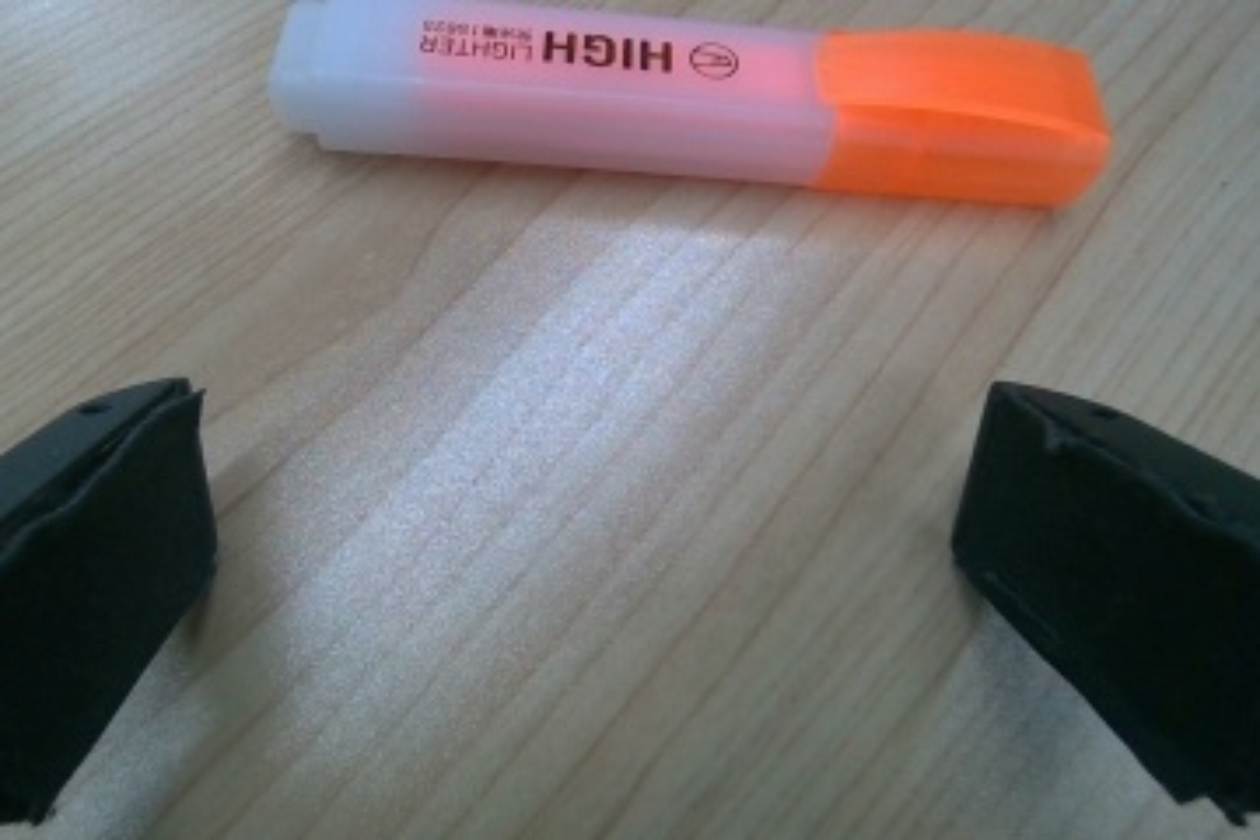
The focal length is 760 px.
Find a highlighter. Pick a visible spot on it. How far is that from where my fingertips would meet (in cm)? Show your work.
Where the fingertips would meet: at (604, 463), depth: about 11.2 cm
Highlighter: at (915, 113), depth: about 10.4 cm
Forward = object depth - fingertip depth = 10.4 - 11.2 = -0.8 cm
Right of the fingertips: about 4.2 cm
Down from the fingertips: about -4.9 cm
Total distance = sqrt(forward^2 + right^2 + down^2) = sqrt((-0.8)^2 + 4.2^2 + (-4.9)^2) = 6.5 cm
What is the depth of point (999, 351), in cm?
10.6
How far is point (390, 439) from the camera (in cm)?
9.9
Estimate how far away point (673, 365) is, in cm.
10.4
